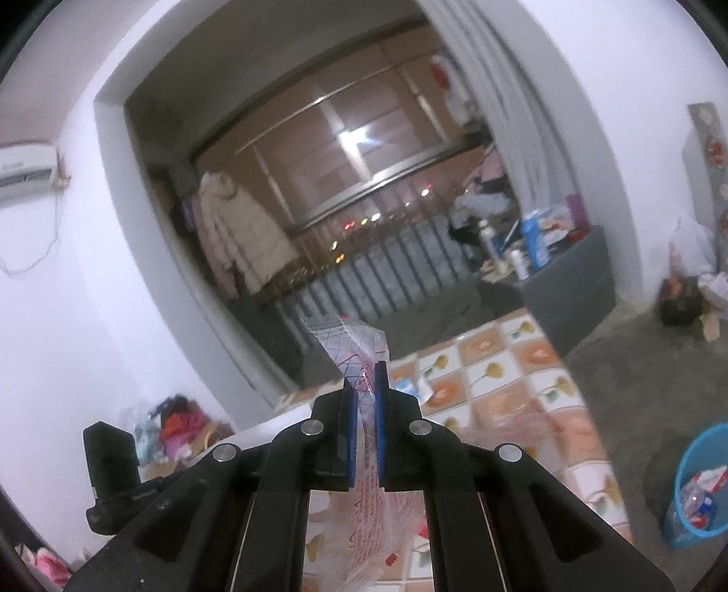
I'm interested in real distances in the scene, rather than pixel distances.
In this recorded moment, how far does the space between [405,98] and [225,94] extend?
67.87 inches

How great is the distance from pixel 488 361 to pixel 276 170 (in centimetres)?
249.1

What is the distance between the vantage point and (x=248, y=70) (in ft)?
6.37

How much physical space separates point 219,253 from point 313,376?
1.11 m

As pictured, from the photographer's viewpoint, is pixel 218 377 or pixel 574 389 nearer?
pixel 574 389

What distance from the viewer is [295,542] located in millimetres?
41

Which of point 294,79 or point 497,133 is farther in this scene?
point 294,79

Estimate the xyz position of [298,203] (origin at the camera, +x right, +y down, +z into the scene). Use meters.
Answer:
(-0.586, -0.819, 2.428)

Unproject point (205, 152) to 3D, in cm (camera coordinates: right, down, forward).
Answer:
(-164.6, -149.1, 238.9)

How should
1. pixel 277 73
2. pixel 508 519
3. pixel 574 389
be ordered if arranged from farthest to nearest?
pixel 277 73, pixel 574 389, pixel 508 519

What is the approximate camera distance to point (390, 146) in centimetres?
220.1

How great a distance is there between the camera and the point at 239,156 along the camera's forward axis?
2.37 metres

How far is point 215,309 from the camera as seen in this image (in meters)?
1.50

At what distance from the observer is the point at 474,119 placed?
1.55 meters

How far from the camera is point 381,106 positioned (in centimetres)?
210.9

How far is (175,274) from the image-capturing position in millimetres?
1314

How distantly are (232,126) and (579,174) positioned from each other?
2884 mm
